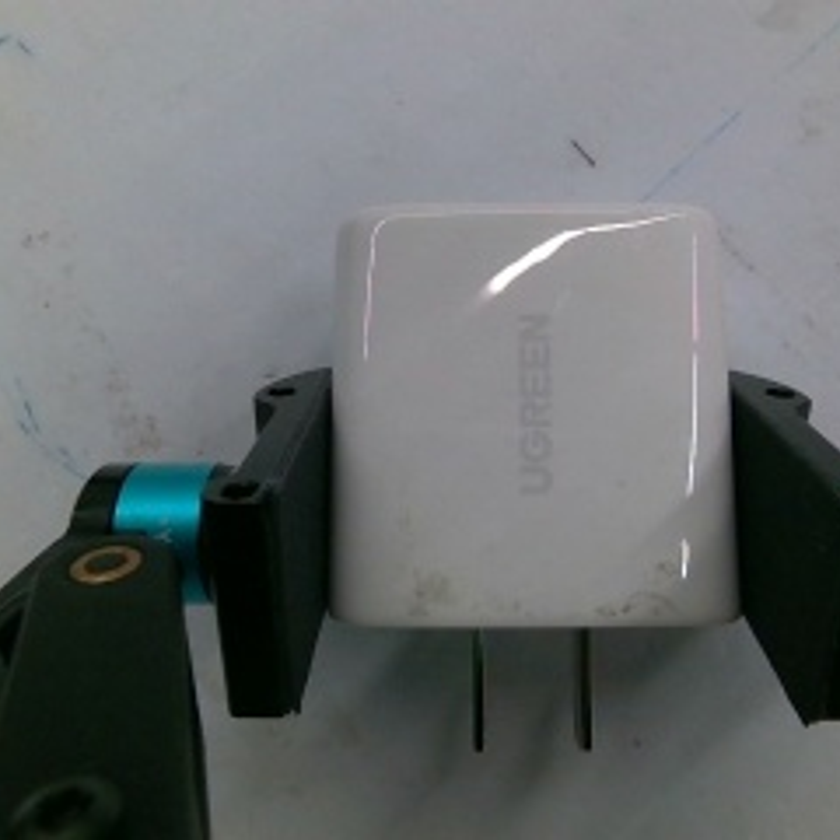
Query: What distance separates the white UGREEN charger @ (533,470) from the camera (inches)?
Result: Approximately 2.9 inches.
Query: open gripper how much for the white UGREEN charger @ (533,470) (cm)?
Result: Approximately 4.0 centimeters.
